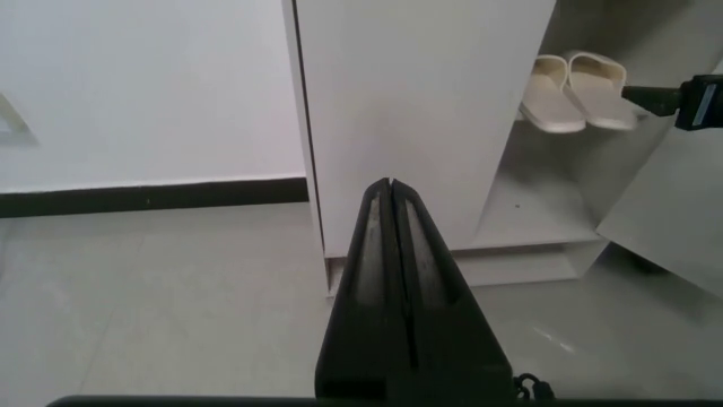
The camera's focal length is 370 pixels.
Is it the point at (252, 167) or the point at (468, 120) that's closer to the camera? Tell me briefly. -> The point at (468, 120).
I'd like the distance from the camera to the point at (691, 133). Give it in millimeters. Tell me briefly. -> Roughly 429 mm.
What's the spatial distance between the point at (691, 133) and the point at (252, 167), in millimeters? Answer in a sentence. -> My estimate is 683 mm.
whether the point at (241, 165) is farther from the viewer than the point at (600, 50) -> Yep
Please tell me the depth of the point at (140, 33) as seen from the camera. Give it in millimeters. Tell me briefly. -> Looks like 553 mm.
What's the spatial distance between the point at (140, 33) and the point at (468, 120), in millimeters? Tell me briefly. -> Roughly 505 mm.
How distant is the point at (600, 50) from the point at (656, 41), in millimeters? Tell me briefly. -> Roughly 109 mm in a straight line.
